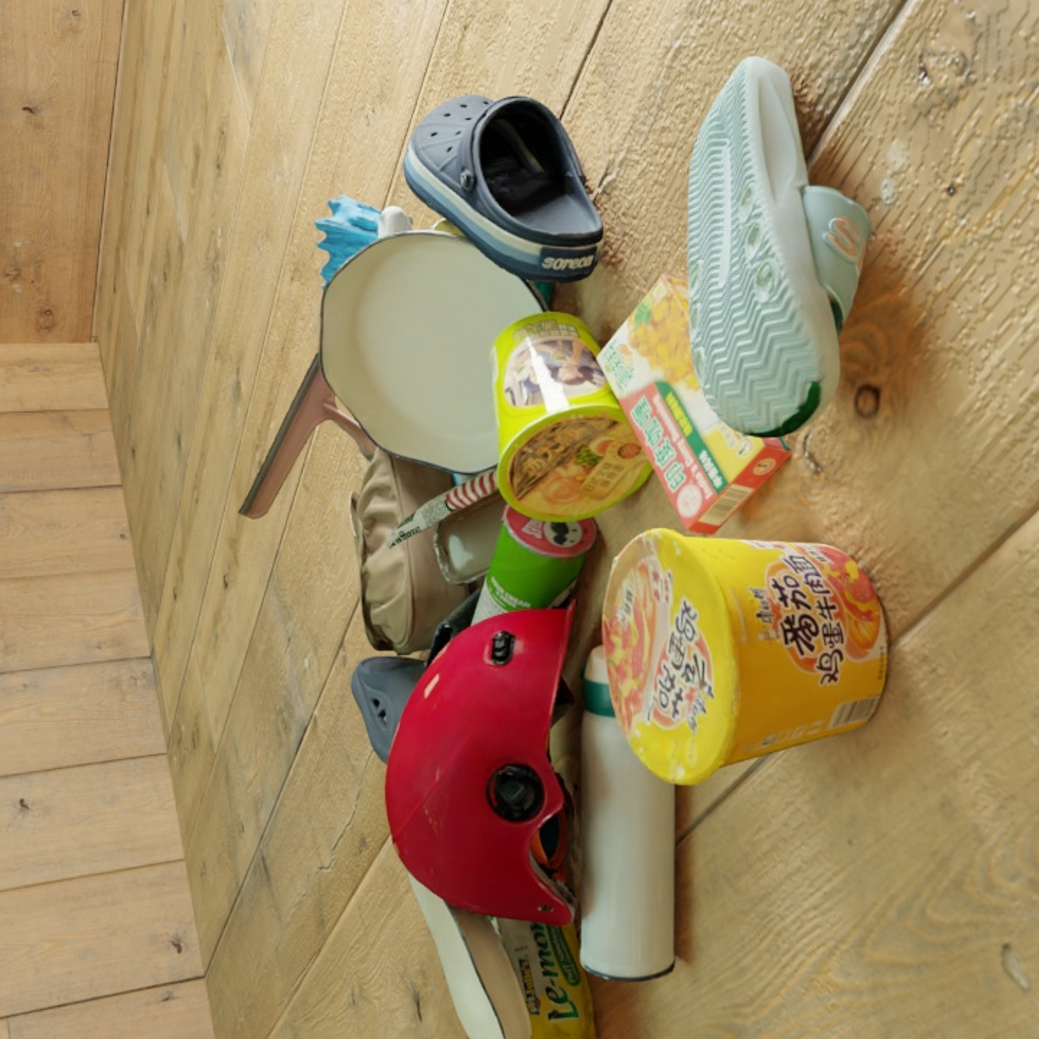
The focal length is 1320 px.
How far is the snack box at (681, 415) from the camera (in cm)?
82.9
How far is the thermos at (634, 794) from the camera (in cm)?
91.7
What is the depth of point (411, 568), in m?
1.21
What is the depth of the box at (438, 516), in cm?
109.7
